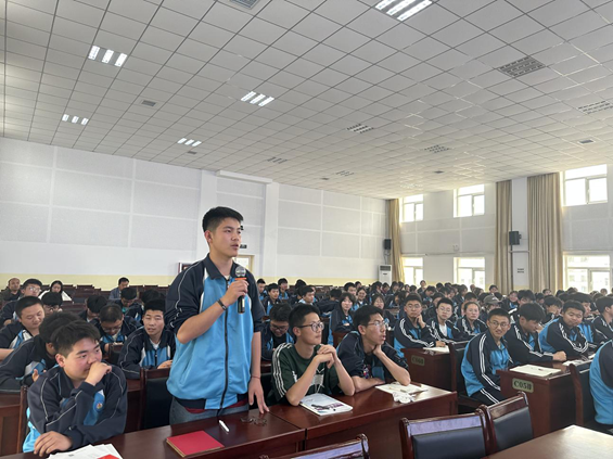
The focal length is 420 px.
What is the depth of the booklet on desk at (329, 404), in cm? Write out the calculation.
Edge pixels: (299, 403), (352, 408)
Actual span ≈ 30.1 cm
Span in the image = √((352 − 299)² + (408 − 403)²) = 53 px
Depth = focal length × actual span ÷ span in the image = 420 × 30.1 ÷ 53 = 238.5 cm
